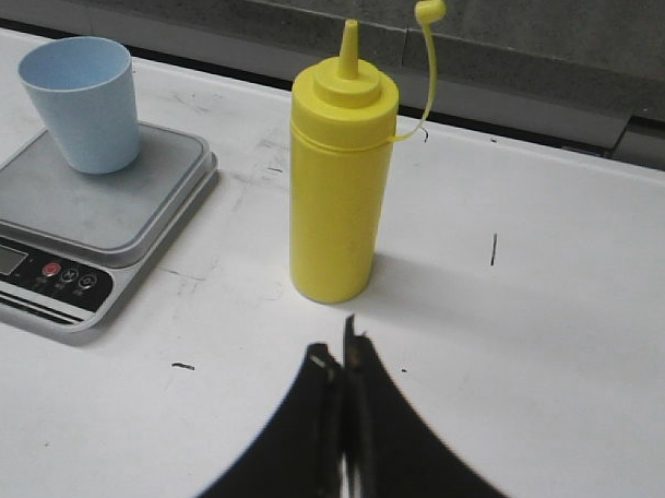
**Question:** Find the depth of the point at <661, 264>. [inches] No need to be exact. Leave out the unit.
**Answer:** 18

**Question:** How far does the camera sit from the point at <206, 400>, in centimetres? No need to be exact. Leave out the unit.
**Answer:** 35

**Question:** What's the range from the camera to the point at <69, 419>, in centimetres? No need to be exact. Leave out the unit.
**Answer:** 33

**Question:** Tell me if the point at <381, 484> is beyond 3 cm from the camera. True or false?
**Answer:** true

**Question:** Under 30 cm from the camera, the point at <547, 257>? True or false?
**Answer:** false

